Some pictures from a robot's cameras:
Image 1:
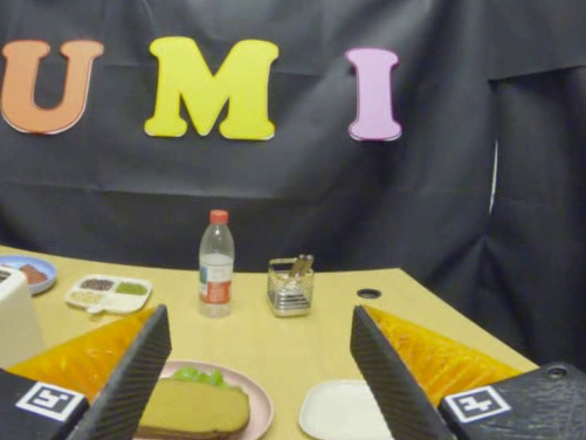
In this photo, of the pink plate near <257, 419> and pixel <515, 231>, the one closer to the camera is the pink plate near <257, 419>.
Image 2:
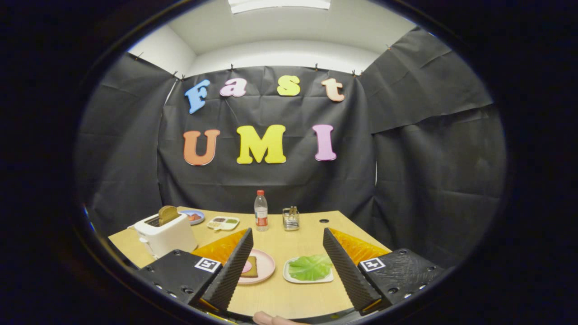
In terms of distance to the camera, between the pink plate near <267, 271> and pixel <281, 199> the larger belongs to pixel <281, 199>.
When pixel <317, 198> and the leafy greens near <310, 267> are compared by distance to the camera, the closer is the leafy greens near <310, 267>.
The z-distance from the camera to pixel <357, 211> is 104.4cm.
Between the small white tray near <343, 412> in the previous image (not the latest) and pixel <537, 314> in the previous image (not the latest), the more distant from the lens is pixel <537, 314> in the previous image (not the latest).
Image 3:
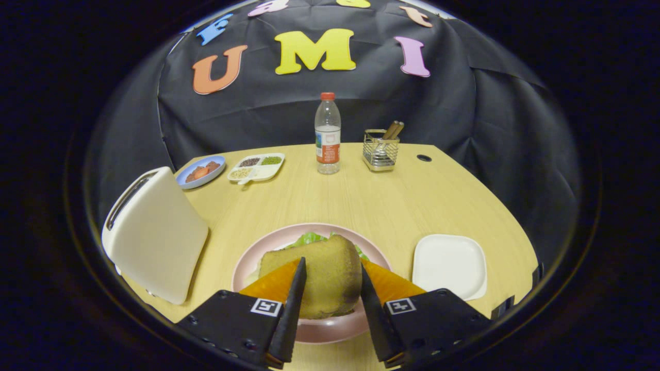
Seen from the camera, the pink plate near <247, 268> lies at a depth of 17.8cm.
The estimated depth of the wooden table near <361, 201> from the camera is 34.0cm.
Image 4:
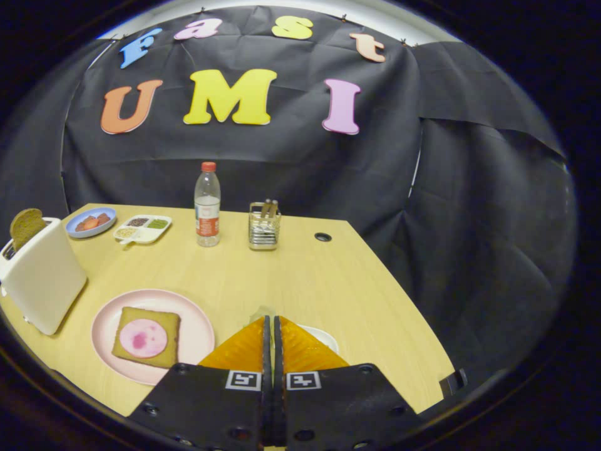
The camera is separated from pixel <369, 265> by 51.6cm.
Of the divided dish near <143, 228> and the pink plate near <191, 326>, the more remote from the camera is the divided dish.
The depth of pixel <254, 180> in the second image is 100.1cm.
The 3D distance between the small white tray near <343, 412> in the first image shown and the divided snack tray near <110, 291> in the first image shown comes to 49.1cm.
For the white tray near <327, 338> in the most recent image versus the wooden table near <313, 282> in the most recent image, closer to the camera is the white tray.
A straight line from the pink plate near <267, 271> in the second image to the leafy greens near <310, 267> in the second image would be 13.2cm long.
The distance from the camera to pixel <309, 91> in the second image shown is 107.2cm.
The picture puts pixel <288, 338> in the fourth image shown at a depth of 10.4cm.
